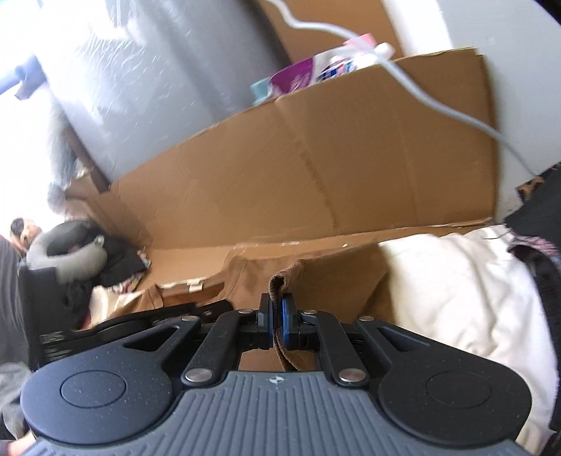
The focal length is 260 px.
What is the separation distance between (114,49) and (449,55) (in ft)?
1.74

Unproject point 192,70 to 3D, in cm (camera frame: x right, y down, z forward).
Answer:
(-14.6, -27.6, 33.6)

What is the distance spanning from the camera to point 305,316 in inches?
3.94

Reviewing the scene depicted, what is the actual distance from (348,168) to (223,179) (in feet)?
0.62

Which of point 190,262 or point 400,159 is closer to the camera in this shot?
point 400,159

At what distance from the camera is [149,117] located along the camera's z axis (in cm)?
39.6

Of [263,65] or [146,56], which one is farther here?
[263,65]

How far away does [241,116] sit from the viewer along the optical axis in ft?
0.98

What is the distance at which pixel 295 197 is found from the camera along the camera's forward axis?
0.35 m

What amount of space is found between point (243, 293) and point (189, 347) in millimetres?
268

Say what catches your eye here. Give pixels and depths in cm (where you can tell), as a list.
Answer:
- white cloth [455,290]: 19.8 cm
- black garment [547,200]
- grey neck pillow [70,259]: 48.7 cm

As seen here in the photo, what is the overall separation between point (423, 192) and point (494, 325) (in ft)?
0.57

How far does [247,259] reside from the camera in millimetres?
386

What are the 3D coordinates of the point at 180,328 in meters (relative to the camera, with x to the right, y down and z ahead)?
(-0.034, 0.030, 0.079)

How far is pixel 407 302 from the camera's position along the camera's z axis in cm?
22.1

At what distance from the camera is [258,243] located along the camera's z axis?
1.462ft

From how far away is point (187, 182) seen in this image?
1.373ft

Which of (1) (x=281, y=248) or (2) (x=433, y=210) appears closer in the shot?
(2) (x=433, y=210)
